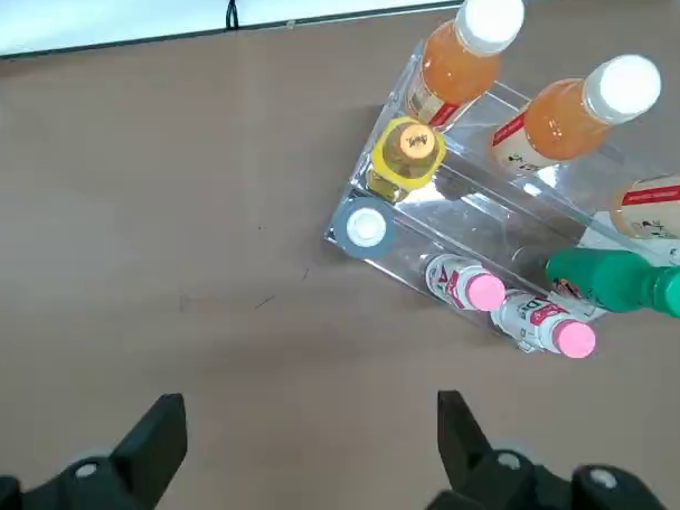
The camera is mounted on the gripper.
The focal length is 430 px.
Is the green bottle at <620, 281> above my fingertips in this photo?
Yep.
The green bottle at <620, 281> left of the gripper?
Nope.
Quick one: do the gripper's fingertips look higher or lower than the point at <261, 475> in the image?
The gripper's fingertips are higher in the image.
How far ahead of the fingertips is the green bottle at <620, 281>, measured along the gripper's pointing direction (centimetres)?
26.5 centimetres more.
